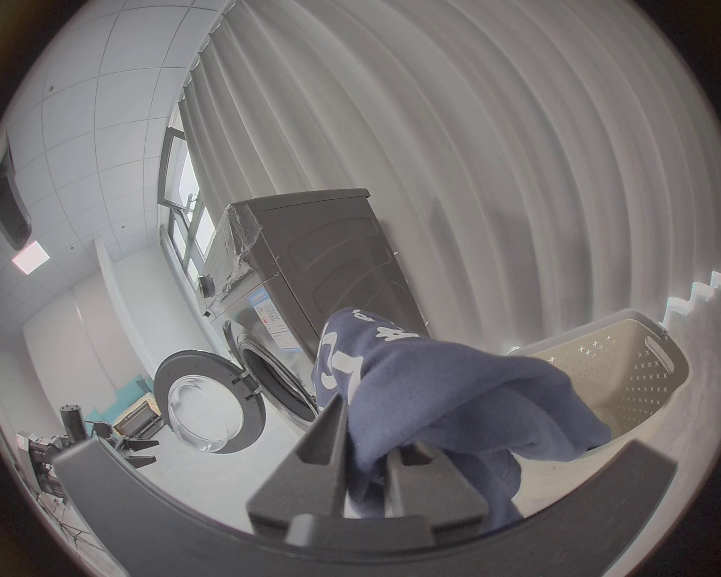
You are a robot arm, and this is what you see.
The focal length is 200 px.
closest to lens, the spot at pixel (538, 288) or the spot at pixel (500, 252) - The spot at pixel (538, 288)
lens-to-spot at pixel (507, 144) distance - 37.8 cm
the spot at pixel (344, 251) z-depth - 38.4 cm
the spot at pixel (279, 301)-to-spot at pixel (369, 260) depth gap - 18.9 cm
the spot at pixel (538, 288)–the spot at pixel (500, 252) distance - 18.0 cm
